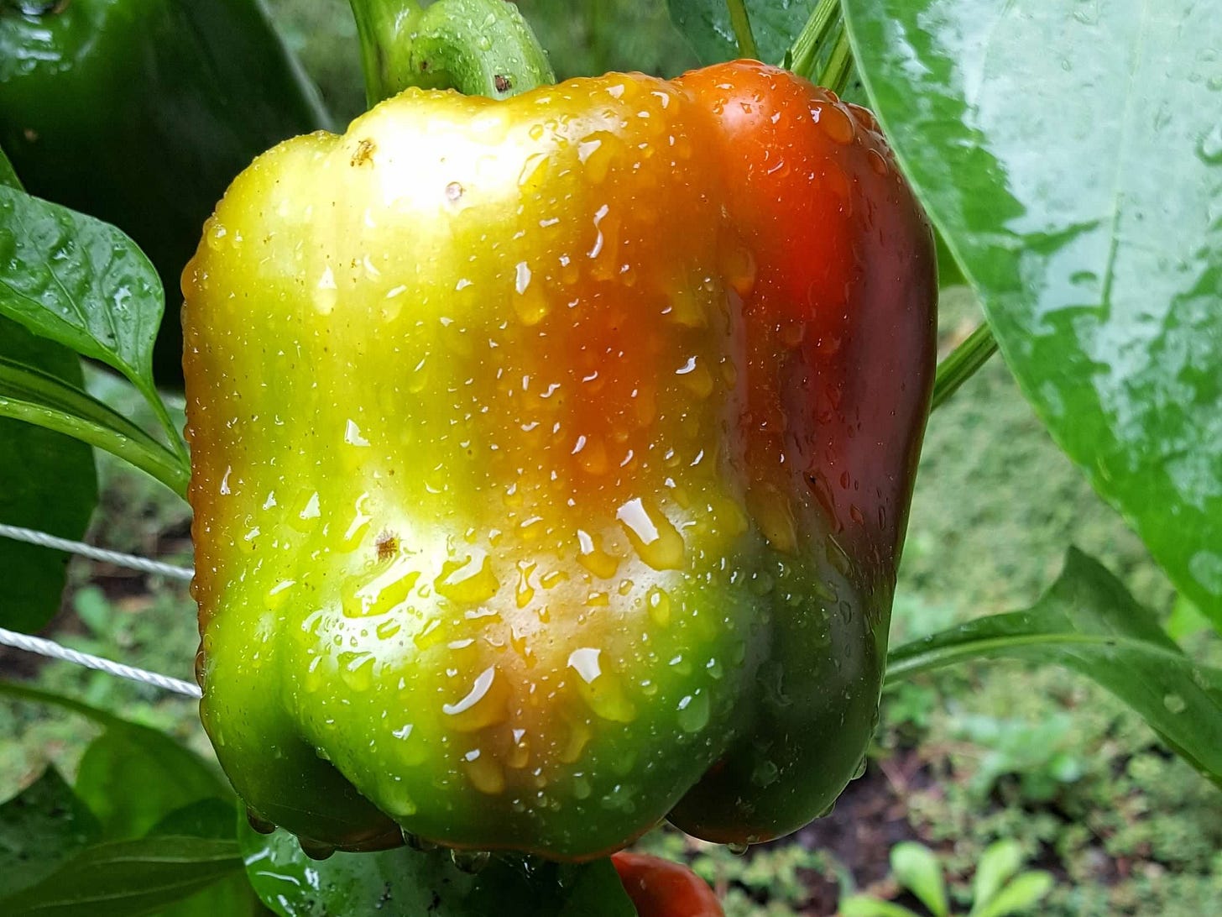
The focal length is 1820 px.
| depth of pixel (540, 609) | 18.7 cm. |
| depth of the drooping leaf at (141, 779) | 29.0 cm. |
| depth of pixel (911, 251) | 20.6 cm. |
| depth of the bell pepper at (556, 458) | 19.2 cm. |
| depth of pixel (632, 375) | 19.2 cm. |
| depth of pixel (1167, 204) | 16.5 cm. |
